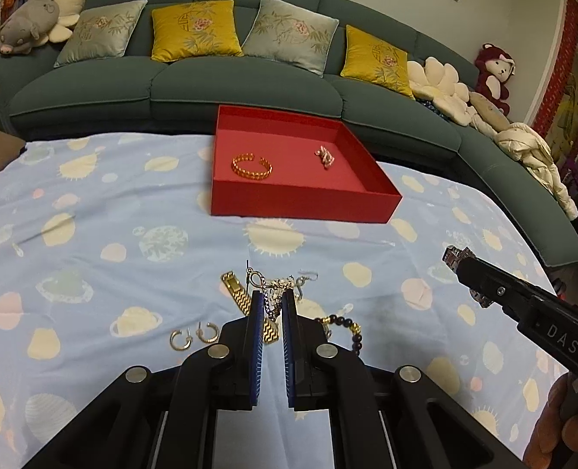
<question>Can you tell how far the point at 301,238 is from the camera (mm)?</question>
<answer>295mm</answer>
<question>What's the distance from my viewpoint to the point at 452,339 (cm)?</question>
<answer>25cm</answer>
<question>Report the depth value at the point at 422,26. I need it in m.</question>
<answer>1.27m</answer>
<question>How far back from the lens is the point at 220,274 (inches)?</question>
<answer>10in</answer>
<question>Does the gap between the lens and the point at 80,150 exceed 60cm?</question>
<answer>No</answer>
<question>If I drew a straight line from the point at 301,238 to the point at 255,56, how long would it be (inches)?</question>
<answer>46in</answer>
